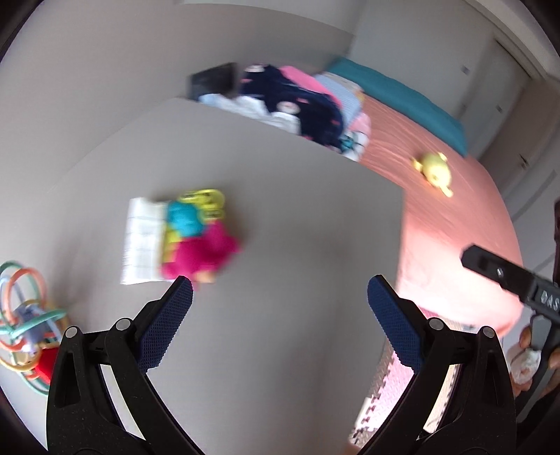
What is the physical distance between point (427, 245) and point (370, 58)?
2452mm

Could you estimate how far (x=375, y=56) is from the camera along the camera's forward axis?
5.959ft

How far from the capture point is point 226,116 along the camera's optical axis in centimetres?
33.5

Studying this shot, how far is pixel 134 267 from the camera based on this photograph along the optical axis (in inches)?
5.47

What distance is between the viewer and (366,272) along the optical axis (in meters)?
0.215

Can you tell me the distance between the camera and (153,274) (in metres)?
0.141

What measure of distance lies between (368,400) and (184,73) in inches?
23.58

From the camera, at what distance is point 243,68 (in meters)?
0.505

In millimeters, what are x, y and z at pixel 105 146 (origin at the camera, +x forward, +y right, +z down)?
(250, -293, -132)

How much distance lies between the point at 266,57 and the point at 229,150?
0.555m

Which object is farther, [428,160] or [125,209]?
[428,160]

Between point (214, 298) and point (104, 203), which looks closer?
point (214, 298)

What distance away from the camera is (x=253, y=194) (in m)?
0.246

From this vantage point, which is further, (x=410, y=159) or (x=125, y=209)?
(x=410, y=159)

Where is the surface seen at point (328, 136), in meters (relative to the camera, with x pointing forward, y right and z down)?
(0.472, 0.109, -0.212)

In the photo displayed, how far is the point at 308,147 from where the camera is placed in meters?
0.319

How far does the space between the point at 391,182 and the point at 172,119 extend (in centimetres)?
38.9
